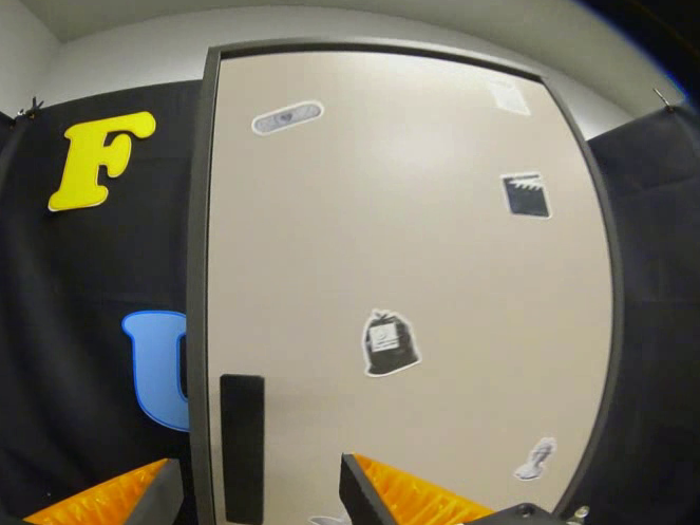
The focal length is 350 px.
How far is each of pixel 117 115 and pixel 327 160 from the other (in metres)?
0.85

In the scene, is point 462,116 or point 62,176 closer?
point 462,116

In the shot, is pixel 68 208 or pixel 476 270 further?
pixel 68 208

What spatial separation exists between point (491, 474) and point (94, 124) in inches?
45.32

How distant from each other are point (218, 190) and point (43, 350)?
27.15 inches

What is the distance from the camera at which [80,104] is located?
70.8 centimetres

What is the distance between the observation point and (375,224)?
0.26 m

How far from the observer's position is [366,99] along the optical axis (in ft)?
0.94

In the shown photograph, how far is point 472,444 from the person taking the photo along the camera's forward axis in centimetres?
23.4

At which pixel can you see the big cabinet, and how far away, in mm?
(413,343), 247 mm

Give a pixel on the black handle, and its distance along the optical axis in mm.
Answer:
(242, 449), 225 mm

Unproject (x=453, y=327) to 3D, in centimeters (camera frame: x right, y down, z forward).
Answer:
(8.0, 5.3, 25.0)

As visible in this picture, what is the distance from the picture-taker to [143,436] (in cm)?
57.1

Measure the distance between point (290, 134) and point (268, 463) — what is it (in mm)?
311

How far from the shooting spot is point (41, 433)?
0.47 m

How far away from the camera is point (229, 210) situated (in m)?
0.26

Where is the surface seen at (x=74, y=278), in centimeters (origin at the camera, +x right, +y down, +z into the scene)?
(-62.4, 1.8, 61.3)

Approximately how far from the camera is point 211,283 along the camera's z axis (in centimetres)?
24.9

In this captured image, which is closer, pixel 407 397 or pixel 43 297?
pixel 407 397
